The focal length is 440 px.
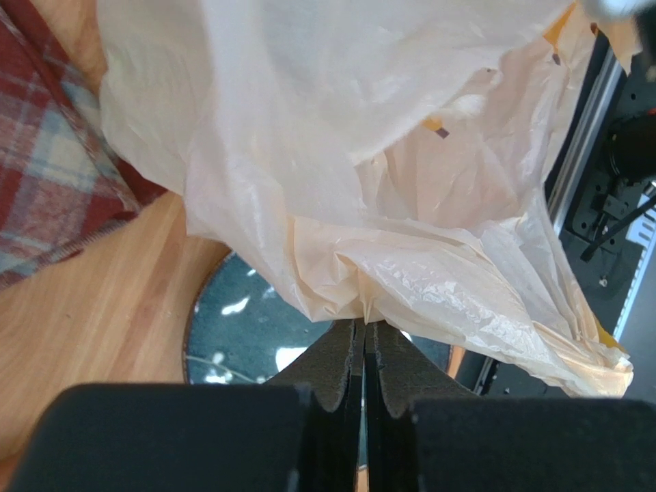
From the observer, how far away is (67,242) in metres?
0.28

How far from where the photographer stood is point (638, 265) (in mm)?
433

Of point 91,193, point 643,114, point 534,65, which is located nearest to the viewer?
point 534,65

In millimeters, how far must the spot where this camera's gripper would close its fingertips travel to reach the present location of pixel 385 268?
35

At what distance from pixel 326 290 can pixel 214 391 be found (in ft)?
0.29

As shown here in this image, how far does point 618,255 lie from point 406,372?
443mm

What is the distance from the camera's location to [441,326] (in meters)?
0.12

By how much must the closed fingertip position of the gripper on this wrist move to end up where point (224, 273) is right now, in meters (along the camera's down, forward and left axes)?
(-0.001, 0.172, 0.085)

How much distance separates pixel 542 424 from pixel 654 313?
536 millimetres

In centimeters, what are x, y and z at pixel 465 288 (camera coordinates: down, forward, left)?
(1.2, 11.9, -3.8)

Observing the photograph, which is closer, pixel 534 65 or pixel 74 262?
pixel 534 65

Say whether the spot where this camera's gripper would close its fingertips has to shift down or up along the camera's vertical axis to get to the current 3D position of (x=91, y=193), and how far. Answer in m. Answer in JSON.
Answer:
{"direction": "up", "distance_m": 0.052}

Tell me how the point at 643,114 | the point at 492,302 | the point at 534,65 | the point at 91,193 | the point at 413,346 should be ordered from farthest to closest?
1. the point at 643,114
2. the point at 91,193
3. the point at 534,65
4. the point at 492,302
5. the point at 413,346

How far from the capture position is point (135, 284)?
0.33 metres

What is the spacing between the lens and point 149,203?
319 mm

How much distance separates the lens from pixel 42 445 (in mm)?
33

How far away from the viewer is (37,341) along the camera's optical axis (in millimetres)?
321

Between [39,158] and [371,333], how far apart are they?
26.4cm

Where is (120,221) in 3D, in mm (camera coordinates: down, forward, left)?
(-16, 294, 131)

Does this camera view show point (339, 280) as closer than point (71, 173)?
Yes

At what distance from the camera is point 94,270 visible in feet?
1.07

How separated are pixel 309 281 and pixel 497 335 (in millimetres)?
54

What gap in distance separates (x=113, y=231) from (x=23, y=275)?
0.06 m

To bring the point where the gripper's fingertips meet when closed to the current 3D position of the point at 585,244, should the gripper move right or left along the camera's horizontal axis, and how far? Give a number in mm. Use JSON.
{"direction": "right", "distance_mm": 241}

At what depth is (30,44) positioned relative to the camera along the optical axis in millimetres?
287

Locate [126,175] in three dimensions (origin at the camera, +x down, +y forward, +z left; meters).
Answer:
(-0.047, 0.307, 0.133)

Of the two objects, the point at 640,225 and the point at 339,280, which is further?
the point at 640,225
